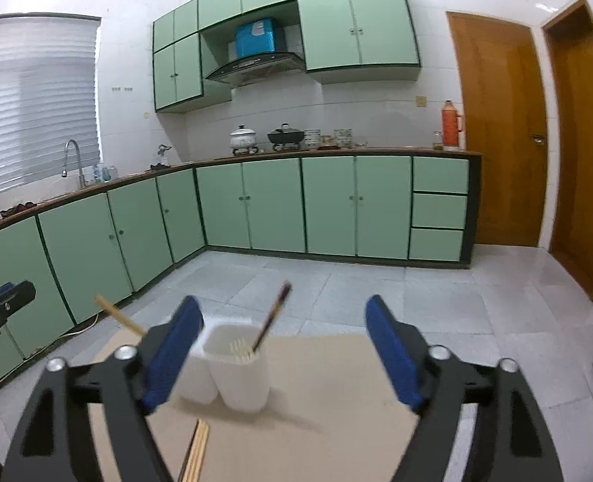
From the camera's point of view, is the surface at [246, 179] or the surface at [367, 171] farther away?
Answer:
The surface at [246, 179] is more distant.
Give me the range from the camera to the surface at [109, 70]. Use feet. Round it.
Answer:
5 feet.
The surface at [483, 237] or the surface at [349, 452], farther from camera?
Answer:
The surface at [483, 237] is further away.
The surface at [178, 434] further away than the surface at [262, 4]? (Y/N)
Answer:
N.
Taking depth into account, what's the distance between the surface at [246, 179] and the surface at [262, 4] in feet? Round it.
Answer:
~5 feet
I need the actual distance from the surface at [367, 171] to the surface at [109, 70], not the on-screen one. Use feet. Round it.
Answer:
About 8 feet, straight-line.
